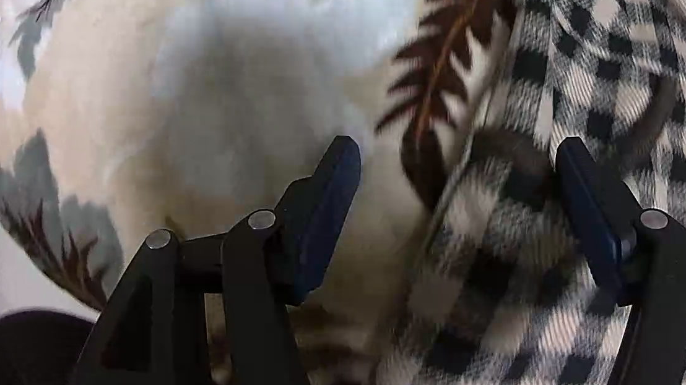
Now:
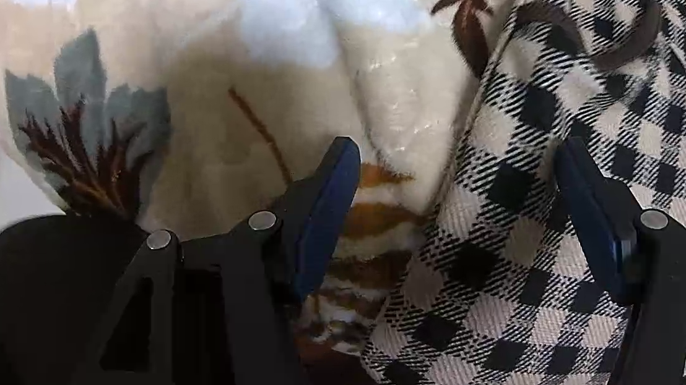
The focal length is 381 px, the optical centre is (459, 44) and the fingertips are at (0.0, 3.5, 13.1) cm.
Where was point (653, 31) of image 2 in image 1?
[663, 127]
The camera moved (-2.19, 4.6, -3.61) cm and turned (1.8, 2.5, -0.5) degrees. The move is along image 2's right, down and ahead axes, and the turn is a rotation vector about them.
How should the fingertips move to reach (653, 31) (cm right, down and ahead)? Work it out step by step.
Match in image 1: (663, 127)
Lens distortion: too large to triangulate
Depth by eye ~ 17.8 cm
Right of the camera ~ 10.0 cm
Down from the camera ~ -0.6 cm
Offset = (right, down, depth) - fingertips = (10.0, -0.6, 17.8) - (0.0, 3.5, 13.1) = (10.0, -4.1, 4.7) cm
Between the fingers? no
